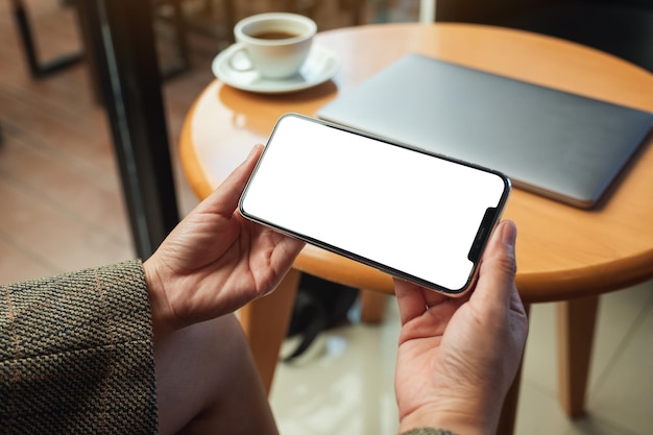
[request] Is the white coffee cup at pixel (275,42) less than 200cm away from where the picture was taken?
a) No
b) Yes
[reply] b) Yes
